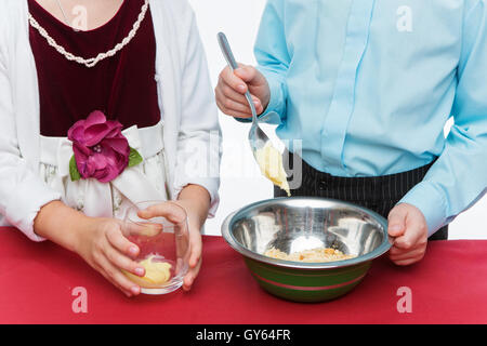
Need to know how long the stainless steel mixing bowl at (306,236) is before moving on. I need it in cm. Reply in plain English.
Answer:
Taking its longest dimension, the stainless steel mixing bowl at (306,236) measures about 19.5 centimeters.
How far from the camera would you say the metal spoon at (254,129) is (cm)? Reply in plain English.
Answer:
The depth of the metal spoon at (254,129) is 108.1 centimeters.
length the clear glass cup at (159,244) please
I need it in cm. Reply in plain English.
Answer:
The maximum extent of the clear glass cup at (159,244) is roughly 10.3 centimeters.
